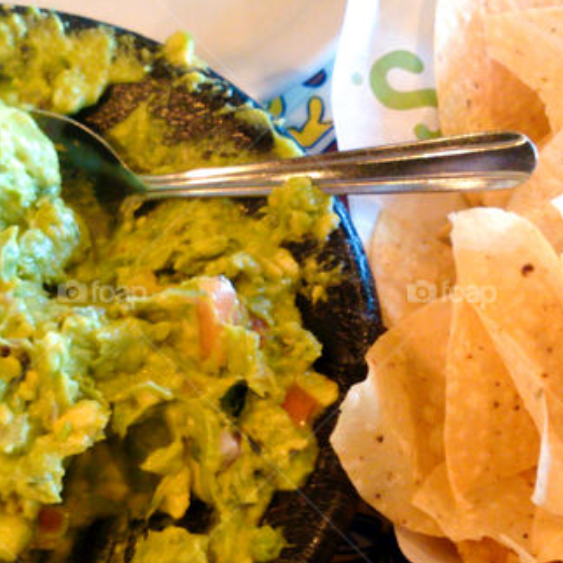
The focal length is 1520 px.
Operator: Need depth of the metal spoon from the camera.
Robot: 14.8 inches.
